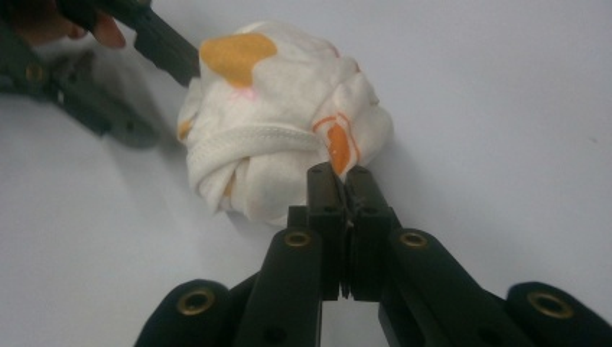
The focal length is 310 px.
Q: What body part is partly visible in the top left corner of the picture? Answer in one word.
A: Hand
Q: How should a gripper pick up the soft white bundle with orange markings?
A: Pinch a fold and lift
Q: camera to pixel (x=350, y=77) distance pls
A: 0.110 m
Q: Please tell me the depth of pixel (x=274, y=159) as seen from the camera.
A: 0.098 m
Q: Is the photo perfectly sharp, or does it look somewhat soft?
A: The photo looks somewhat soft and a little blurry.
Q: Distance of the cloth at (x=282, y=114) from the lens?
A: 0.096 m
